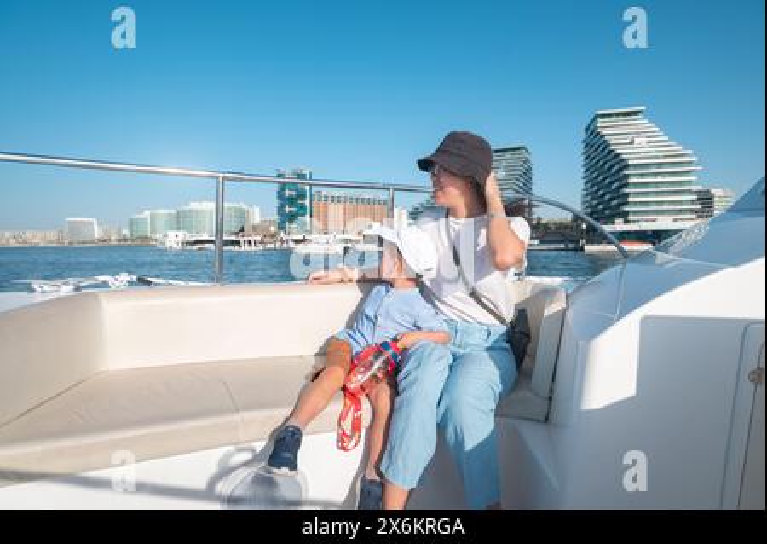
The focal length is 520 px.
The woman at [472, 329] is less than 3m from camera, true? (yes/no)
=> Yes
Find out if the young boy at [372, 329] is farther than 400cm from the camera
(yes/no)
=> No
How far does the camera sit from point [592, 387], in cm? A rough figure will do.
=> It's about 142cm away.
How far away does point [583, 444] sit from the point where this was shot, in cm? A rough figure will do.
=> The depth is 145cm.
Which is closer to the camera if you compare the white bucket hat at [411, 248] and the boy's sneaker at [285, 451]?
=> The boy's sneaker is closer.
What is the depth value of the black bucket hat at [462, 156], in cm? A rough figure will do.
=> Somewhere near 205cm.
